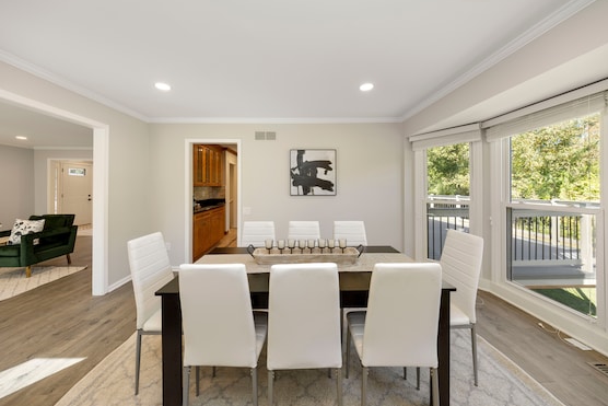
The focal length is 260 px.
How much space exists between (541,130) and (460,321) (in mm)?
2371

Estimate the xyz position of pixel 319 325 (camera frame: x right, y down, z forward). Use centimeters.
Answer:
(8, 64, 140)

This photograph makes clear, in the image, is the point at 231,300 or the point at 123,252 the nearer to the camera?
the point at 231,300

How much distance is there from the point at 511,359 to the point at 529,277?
5.10 feet

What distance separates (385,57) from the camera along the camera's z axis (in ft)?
7.62

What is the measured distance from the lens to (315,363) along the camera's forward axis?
145 cm

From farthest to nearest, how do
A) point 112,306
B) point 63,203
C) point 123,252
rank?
point 63,203
point 123,252
point 112,306

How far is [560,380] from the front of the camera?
190 cm

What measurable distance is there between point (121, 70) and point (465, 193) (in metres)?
4.33

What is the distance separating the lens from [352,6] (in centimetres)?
167

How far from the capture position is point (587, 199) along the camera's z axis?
2458 mm

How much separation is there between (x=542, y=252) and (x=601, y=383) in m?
1.76

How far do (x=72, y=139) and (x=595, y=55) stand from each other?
27.1 ft

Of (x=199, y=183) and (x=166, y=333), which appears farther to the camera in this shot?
(x=199, y=183)

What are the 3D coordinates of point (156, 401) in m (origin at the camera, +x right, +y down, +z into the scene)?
(-0.96, 1.29, 1.71)

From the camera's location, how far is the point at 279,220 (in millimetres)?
4286

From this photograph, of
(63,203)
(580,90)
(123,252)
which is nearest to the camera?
(580,90)

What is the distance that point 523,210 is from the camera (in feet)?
10.4

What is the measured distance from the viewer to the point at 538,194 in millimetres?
2962

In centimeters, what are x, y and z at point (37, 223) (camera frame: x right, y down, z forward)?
(-434, 34, 419)

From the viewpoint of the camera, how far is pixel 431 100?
3.35 metres

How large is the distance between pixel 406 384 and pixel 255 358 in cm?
117

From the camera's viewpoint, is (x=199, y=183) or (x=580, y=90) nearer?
(x=580, y=90)
